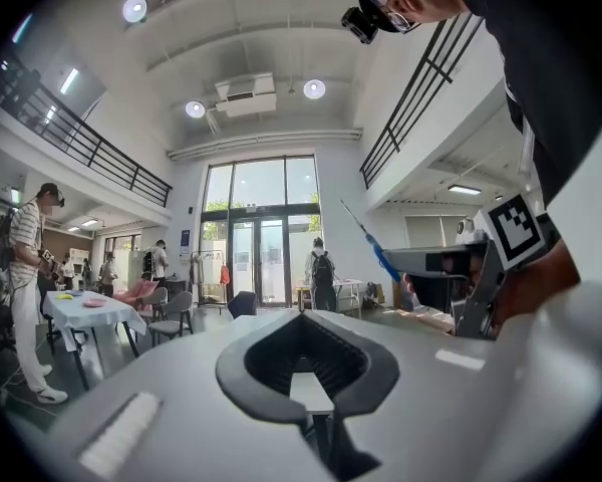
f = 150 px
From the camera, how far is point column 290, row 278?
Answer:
12.7 feet.
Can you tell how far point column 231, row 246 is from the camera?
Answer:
12.8 feet.
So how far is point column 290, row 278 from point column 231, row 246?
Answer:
6.0 feet.
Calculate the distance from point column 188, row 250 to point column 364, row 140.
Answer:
19.3 feet.
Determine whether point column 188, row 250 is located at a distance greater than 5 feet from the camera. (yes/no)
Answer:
Yes.
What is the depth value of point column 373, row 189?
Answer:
11.0 feet.
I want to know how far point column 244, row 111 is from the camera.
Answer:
10.8 feet.
